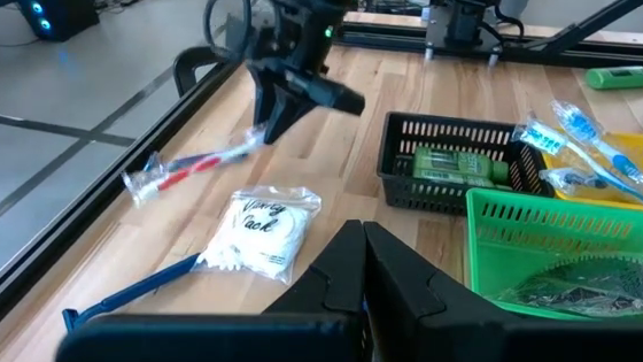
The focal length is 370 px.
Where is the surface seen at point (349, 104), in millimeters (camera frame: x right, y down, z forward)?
(27, -72, 350)

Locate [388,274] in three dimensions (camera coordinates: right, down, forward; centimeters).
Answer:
(1.3, 1.9, 7.4)

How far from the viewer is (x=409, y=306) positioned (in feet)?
0.205

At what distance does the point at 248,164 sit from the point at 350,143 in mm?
129

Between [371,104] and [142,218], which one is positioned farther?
[371,104]

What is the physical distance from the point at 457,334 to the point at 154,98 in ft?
8.278

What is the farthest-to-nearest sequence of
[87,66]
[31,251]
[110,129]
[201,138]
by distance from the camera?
[87,66], [110,129], [201,138], [31,251]

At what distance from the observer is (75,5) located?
3076mm

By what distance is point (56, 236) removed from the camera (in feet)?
1.142

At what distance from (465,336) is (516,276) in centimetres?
31.9

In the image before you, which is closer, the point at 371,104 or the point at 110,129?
the point at 371,104

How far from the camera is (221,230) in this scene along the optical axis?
342 mm

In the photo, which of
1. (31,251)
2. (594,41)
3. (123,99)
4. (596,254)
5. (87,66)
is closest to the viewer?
(596,254)

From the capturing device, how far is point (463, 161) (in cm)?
39.7

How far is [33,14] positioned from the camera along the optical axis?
2.887 m

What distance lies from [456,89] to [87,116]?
2221mm

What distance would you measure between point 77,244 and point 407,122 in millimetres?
360

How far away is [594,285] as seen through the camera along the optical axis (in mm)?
283

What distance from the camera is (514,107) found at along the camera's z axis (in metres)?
0.524

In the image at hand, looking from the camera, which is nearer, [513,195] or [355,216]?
[513,195]

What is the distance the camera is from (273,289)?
0.318m

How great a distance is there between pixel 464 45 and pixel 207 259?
552 millimetres

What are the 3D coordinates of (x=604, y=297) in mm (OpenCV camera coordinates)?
(202, 83, 259)
